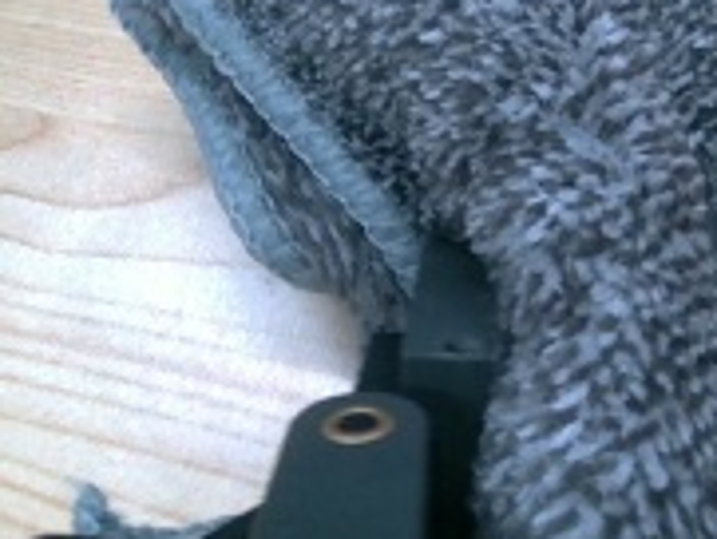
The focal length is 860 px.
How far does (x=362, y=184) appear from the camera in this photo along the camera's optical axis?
3.82 inches

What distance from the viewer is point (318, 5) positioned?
0.10 meters

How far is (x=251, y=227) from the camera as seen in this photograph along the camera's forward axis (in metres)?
0.12

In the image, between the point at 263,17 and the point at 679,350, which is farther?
the point at 263,17

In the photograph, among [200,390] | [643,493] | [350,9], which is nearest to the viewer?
[643,493]

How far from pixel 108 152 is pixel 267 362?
0.05 metres

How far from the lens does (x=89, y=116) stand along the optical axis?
0.16 m

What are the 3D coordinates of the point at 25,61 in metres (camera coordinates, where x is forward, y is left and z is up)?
(0.171, 0.060, 0.039)

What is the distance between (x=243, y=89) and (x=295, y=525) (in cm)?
5.8

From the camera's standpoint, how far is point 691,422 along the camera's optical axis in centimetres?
6.7

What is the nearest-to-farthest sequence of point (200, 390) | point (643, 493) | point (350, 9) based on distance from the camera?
1. point (643, 493)
2. point (350, 9)
3. point (200, 390)

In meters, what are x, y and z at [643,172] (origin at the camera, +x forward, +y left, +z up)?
(0.079, -0.027, 0.009)

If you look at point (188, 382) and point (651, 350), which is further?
point (188, 382)

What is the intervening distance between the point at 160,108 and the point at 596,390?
0.358 feet

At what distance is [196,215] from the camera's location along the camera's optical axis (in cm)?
14.4

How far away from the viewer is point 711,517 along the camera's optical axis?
0.06 m

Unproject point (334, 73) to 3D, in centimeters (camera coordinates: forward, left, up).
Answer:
(9.6, 0.2, 2.2)

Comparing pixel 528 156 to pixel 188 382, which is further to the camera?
pixel 188 382

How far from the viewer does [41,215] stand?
6.00 inches

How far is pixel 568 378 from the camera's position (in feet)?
0.23

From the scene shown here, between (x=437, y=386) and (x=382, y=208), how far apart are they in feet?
0.09

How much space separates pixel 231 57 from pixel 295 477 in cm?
5.6

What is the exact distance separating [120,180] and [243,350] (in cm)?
4.0
